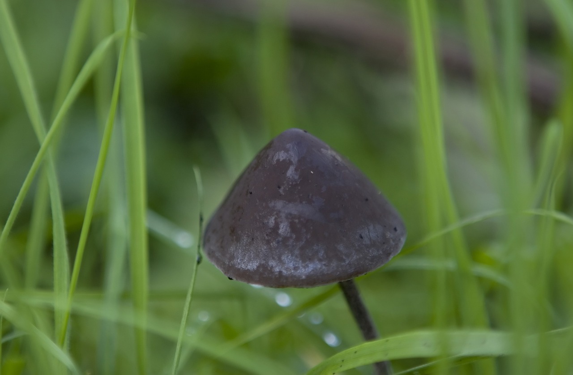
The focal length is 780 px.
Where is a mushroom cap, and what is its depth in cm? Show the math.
Pixel: (301, 218)
Endpoints: (208, 223), (397, 215)
Apparent size = √((397 − 208)² + (223 − 215)²) = 189 px
Actual size ≈ 2.8 cm
Distance = focal length × actual size / apparent size = 780 × 2.8 / 189 = 11.6 cm
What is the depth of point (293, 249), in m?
0.11
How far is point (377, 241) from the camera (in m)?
0.11
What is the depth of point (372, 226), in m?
0.12
